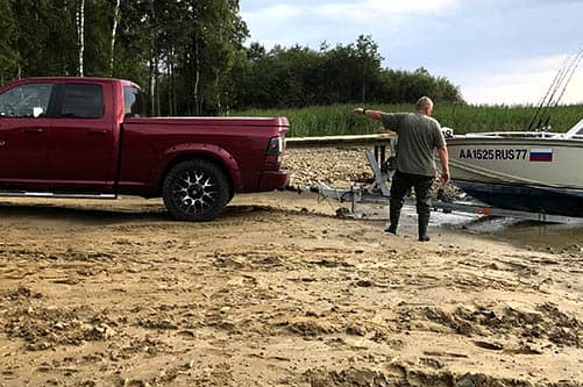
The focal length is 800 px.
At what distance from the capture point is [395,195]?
9.58 meters

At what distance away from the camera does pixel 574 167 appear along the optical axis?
11489 millimetres

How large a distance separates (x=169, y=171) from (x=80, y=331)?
196 inches

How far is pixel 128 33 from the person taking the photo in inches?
1273

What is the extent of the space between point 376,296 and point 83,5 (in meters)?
23.6

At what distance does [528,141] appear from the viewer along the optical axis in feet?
37.6

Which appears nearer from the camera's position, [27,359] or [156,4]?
[27,359]

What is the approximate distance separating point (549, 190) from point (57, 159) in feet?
22.5

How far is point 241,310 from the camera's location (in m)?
5.50

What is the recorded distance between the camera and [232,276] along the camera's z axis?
21.7 ft

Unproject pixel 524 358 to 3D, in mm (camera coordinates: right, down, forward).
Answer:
(1365, 968, 4681)

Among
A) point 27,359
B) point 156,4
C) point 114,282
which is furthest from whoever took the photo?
point 156,4

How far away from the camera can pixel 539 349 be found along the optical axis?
192 inches

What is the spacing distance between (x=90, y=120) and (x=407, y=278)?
487 cm

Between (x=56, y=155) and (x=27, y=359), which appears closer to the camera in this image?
(x=27, y=359)

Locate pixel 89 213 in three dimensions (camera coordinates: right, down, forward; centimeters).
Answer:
(-266, 26, 1071)

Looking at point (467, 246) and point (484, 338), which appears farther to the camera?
point (467, 246)

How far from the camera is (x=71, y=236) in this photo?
342 inches

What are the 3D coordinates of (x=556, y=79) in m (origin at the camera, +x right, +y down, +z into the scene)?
(3.99, -1.71, 11.84)

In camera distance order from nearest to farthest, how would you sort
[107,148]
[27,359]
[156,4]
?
[27,359] → [107,148] → [156,4]

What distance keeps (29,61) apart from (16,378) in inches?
976

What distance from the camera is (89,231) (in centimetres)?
905

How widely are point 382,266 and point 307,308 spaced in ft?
5.66
